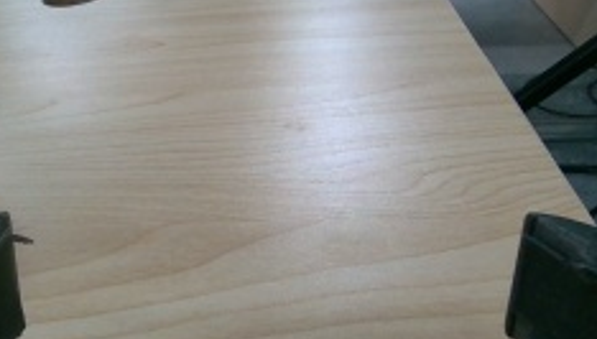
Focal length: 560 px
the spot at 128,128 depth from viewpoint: 24.6 centimetres
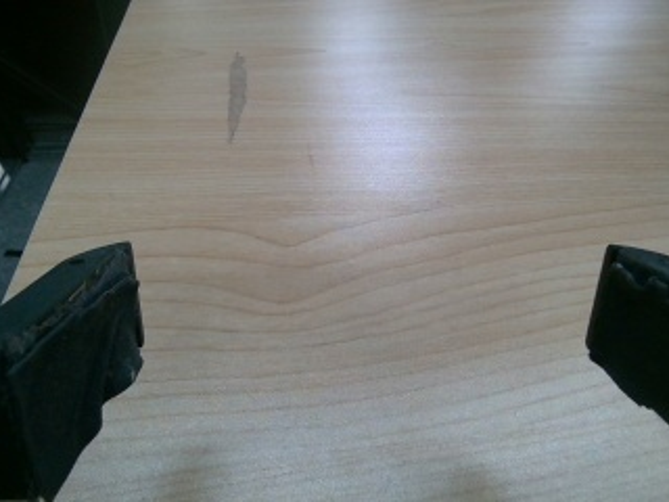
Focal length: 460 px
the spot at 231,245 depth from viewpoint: 16.4 centimetres
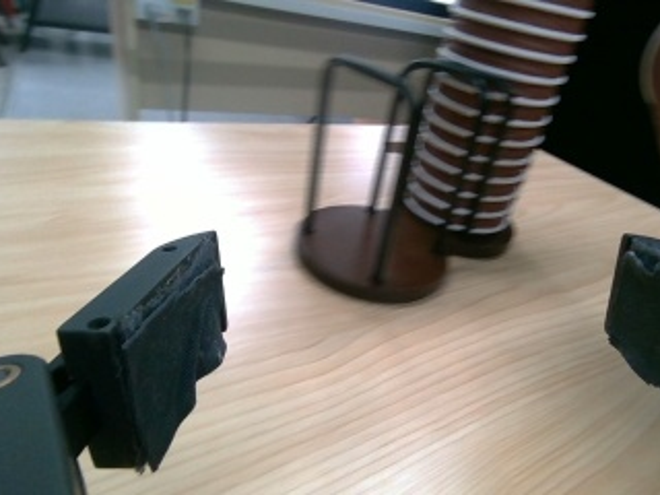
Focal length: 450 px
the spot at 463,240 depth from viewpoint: 33.2 centimetres
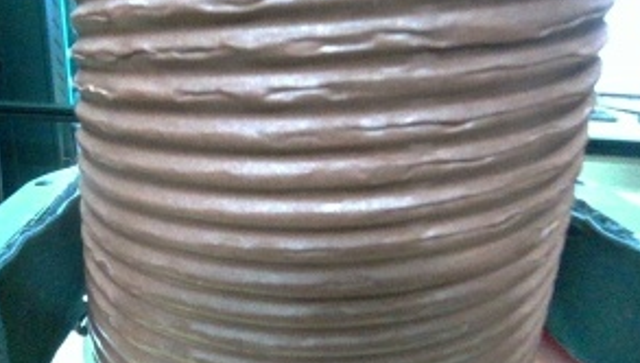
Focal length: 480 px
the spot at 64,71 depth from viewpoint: 124.1 centimetres
